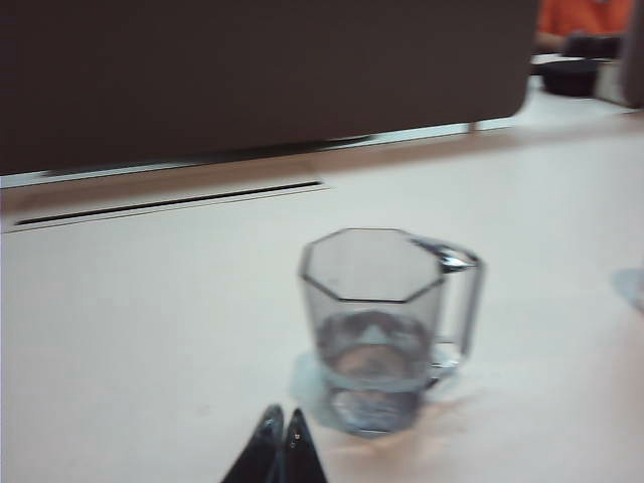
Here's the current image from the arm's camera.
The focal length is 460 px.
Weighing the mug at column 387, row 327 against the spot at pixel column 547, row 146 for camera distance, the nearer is the mug at column 387, row 327.
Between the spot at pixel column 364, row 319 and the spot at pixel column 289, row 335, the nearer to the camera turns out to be the spot at pixel column 364, row 319.
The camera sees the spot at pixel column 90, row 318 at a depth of 38.2 cm.
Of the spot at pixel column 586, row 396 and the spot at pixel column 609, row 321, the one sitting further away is the spot at pixel column 609, row 321.
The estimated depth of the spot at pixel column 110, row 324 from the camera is 37.5 cm.
